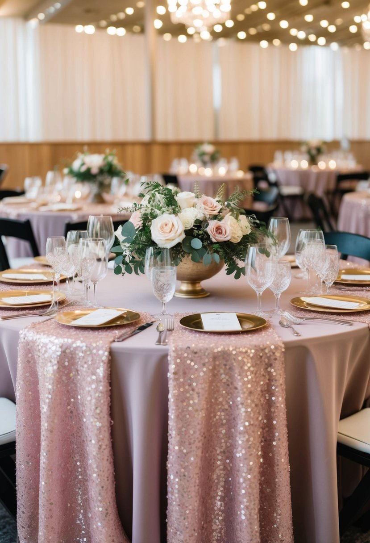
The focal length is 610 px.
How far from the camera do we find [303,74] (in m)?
13.5

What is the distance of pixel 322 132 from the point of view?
14062 mm

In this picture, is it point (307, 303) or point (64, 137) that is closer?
point (307, 303)

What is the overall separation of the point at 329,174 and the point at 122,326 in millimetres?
8519

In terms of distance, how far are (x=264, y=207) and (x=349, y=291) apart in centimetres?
602

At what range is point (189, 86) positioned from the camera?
1245 cm

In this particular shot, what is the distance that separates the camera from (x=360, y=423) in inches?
72.7

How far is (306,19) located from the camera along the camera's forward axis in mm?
11633

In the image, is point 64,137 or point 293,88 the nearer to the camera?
point 64,137

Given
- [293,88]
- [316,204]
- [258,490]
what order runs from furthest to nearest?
[293,88], [316,204], [258,490]

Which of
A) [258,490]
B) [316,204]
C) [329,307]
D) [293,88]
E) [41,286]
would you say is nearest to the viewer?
[258,490]

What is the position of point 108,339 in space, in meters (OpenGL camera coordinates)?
(-0.20, -0.18, -1.63)

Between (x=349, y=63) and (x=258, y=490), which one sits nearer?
(x=258, y=490)

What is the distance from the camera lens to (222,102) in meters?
12.8

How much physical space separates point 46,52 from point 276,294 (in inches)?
401

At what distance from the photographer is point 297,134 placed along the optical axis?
13.8 metres

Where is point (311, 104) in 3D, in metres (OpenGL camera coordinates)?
(2.88, 3.79, -13.78)

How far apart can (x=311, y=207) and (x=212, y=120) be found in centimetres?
838

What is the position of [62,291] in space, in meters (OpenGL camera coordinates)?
(-0.44, -0.07, -2.21)

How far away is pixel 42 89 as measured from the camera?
35.7ft

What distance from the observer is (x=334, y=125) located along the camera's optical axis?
14.2 m

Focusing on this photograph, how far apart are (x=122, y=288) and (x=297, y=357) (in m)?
0.84

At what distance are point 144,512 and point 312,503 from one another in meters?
0.51
